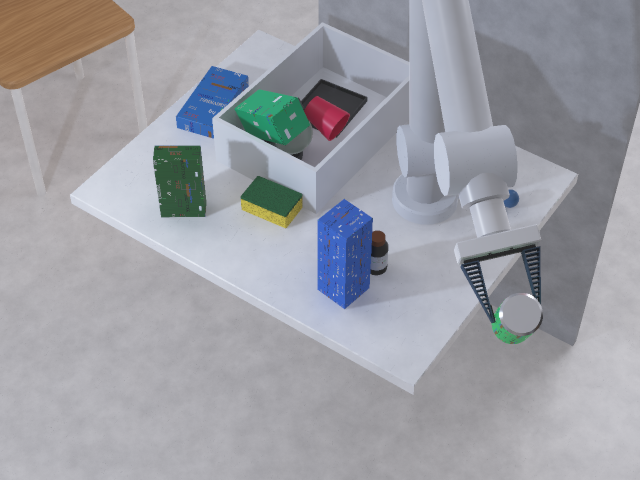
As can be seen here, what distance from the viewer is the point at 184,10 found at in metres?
4.289

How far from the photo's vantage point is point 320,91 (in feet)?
8.777

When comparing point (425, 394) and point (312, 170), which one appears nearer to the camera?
point (312, 170)

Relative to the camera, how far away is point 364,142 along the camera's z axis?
2.480 meters

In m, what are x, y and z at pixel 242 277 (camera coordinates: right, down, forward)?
(-0.149, 0.072, 2.332)

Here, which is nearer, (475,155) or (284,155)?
(475,155)

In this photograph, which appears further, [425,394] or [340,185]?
[425,394]

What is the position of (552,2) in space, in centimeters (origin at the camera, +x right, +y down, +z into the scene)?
(50.1, -51.1, 260.7)

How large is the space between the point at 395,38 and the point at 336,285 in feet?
3.048

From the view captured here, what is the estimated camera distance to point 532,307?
71.92 inches

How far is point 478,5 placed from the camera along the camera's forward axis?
2736 millimetres

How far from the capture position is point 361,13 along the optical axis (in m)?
2.975

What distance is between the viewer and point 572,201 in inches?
116.54

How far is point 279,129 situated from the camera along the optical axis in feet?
7.876

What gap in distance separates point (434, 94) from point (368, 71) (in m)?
0.433

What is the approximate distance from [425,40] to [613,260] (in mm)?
1554

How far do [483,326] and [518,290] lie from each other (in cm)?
14.8

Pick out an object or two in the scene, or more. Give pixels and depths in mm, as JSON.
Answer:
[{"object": "box", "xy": [210, 100], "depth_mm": 2613}, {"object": "cup", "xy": [326, 117], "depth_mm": 2461}]
